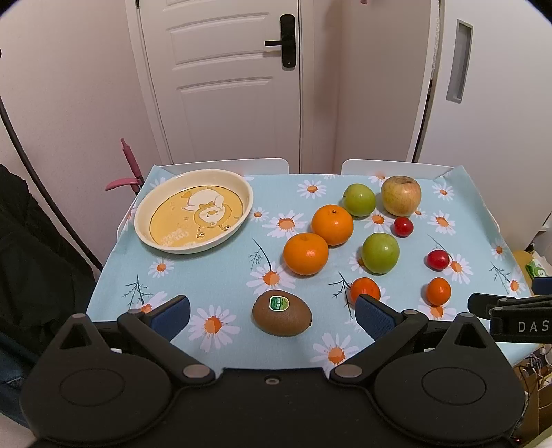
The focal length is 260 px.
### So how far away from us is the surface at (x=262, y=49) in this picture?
38.4 inches

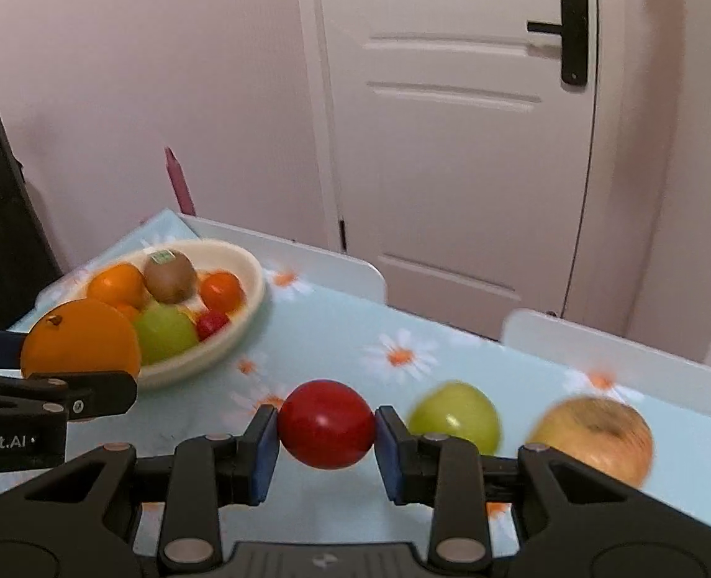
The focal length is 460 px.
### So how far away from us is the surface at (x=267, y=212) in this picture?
52.6 inches

